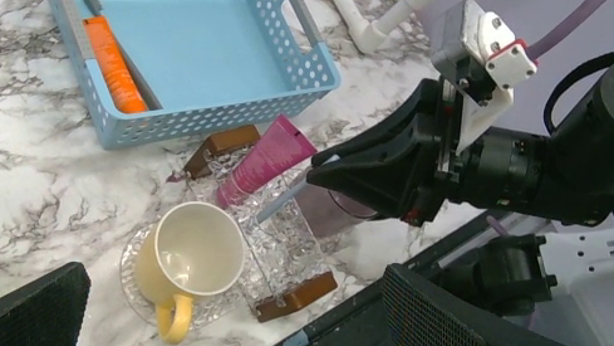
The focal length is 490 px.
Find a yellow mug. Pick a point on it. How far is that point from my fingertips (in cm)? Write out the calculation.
Where the fingertips would meet: pixel (234, 275), depth ~ 14.9 cm
Yellow mug: pixel (190, 262), depth ~ 49.3 cm
Ahead = object depth - fingertip depth = 49.3 - 14.9 = 34.4 cm
Right of the fingertips ~ -6.0 cm
Down from the fingertips ~ 3.1 cm
Total distance = sqrt(ahead**2 + right**2 + down**2) = sqrt(34.4**2 + (-6.0)**2 + 3.1**2) = 35.1 cm
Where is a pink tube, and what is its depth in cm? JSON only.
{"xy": [281, 149], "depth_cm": 43.9}
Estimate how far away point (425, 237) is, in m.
0.694
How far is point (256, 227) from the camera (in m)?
0.540
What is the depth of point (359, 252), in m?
0.627
